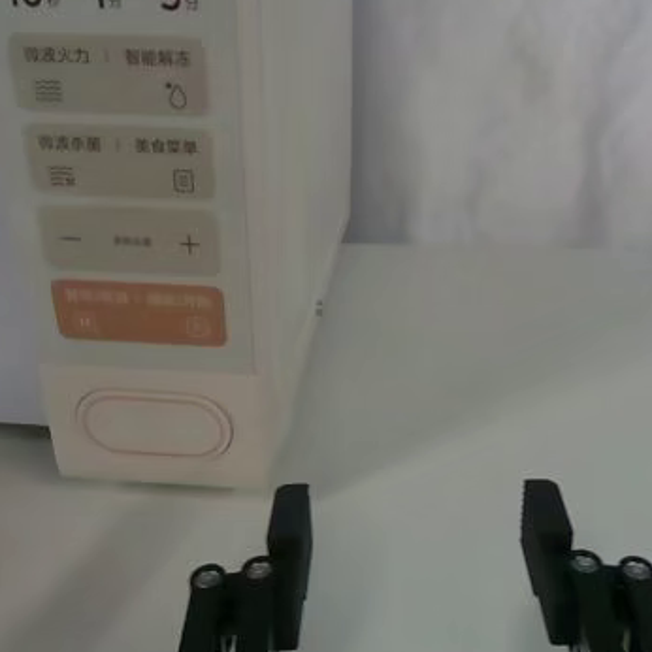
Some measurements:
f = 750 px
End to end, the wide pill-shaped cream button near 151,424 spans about 5.7 cm.
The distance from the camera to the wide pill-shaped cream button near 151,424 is 26.9 cm.
